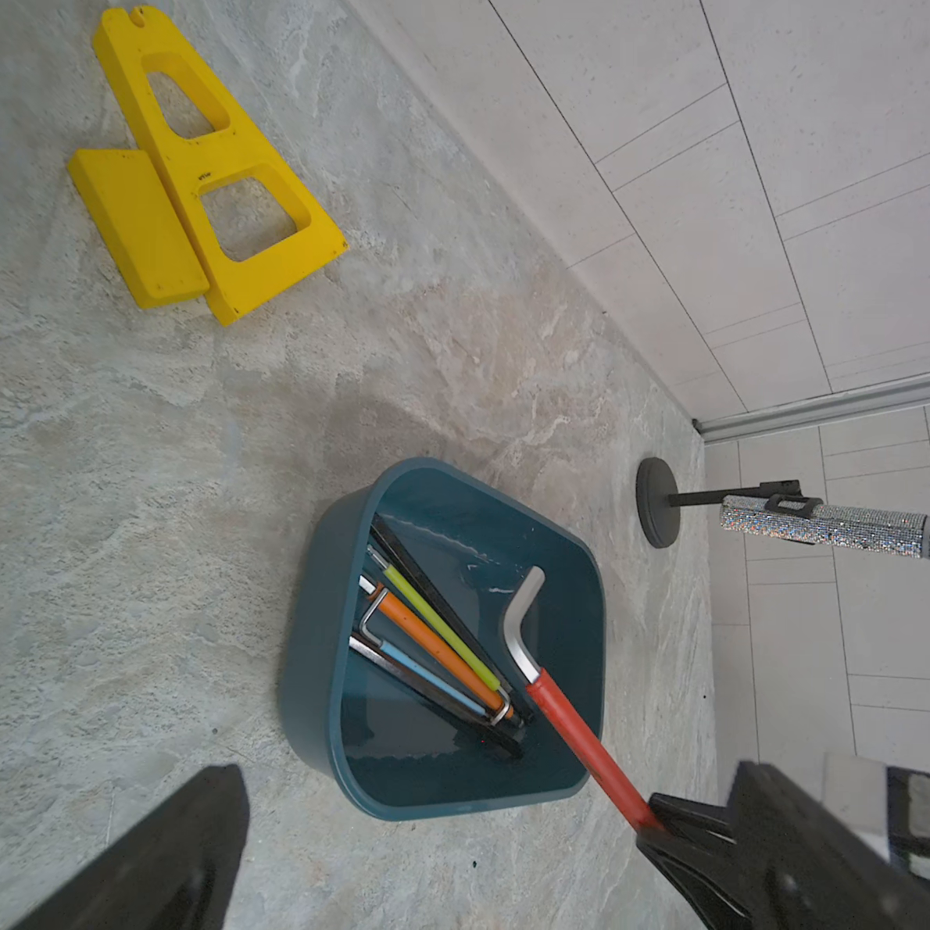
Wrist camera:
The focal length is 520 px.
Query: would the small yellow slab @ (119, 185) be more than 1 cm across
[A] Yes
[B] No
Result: A
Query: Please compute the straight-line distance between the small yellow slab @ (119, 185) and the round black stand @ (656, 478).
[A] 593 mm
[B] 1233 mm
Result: A
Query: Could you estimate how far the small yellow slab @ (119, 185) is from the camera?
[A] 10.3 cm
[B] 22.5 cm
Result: B
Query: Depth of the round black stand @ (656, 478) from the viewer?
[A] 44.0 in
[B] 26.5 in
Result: B
